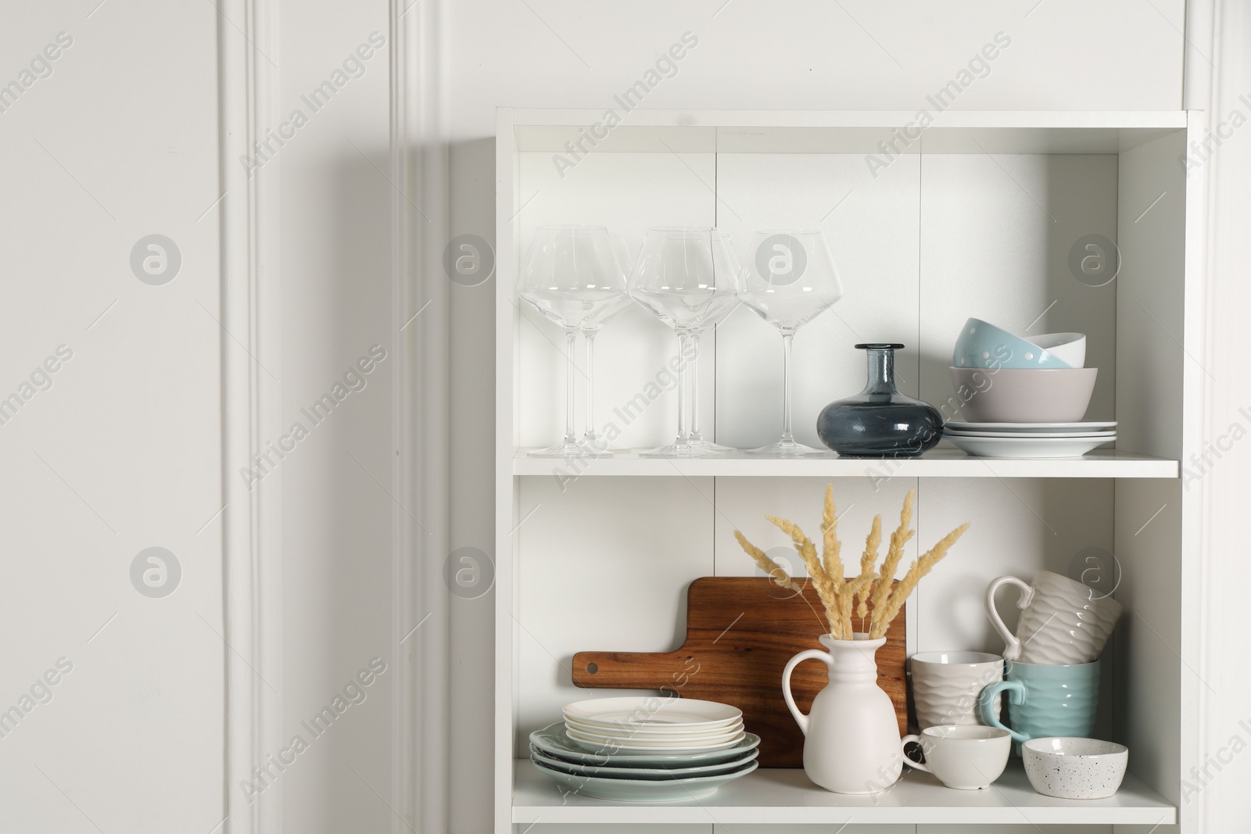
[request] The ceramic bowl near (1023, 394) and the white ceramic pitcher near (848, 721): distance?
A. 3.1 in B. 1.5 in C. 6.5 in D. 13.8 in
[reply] D
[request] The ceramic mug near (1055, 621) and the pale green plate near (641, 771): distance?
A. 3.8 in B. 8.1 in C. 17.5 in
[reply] C
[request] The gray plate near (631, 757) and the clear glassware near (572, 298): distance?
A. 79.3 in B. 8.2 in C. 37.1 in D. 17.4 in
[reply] D
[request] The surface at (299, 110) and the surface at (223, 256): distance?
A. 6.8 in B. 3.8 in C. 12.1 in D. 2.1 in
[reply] A
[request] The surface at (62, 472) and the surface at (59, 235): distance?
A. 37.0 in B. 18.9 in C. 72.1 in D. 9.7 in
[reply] D
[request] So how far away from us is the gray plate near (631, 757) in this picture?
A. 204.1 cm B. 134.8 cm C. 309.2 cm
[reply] B
